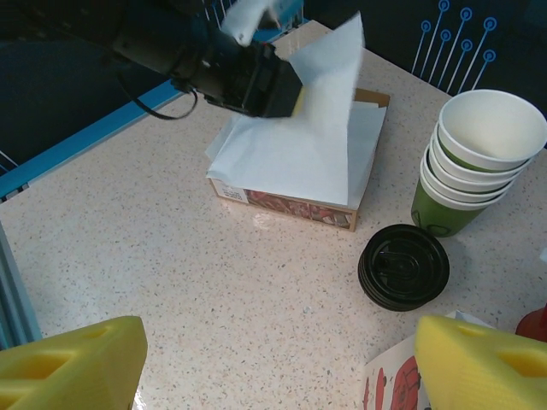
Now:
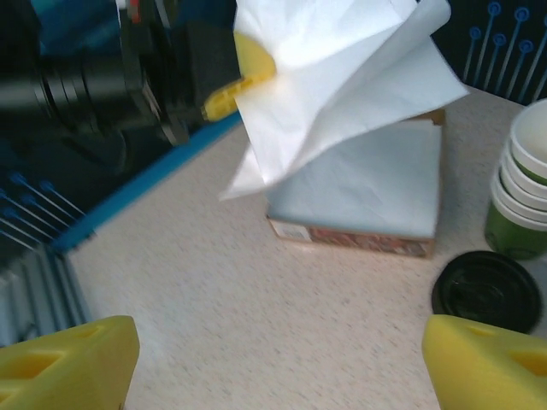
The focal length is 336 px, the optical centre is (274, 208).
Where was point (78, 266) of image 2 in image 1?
[6, 220]
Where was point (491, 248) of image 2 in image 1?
[414, 223]
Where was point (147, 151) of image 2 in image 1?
[92, 103]
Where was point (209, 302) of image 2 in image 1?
[148, 261]
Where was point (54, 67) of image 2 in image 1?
moved
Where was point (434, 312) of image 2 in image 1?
[360, 279]
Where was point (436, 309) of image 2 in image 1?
[362, 276]
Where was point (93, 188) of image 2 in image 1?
[28, 136]
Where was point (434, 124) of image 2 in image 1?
[379, 107]
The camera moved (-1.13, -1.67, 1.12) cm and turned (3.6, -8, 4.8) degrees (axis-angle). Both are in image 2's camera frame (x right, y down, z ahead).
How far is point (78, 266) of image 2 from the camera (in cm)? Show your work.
Match in image 1: (6, 220)
Lens distortion: small
With the camera's turn undone = (6, 220) rotated by (-3.6, 8, -4.8) degrees = (77, 258)
Disparity in y = 258 - 266 = -8 px, too small to triangulate
Estimated depth ≈ 57.4 cm
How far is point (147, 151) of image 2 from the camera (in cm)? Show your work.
Match in image 1: (92, 103)
Lens distortion: small
With the camera's turn undone = (92, 103) rotated by (-3.6, 8, -4.8) degrees = (144, 144)
Disparity in y = 144 - 151 = -7 px, too small to triangulate
Estimated depth ≈ 66.5 cm
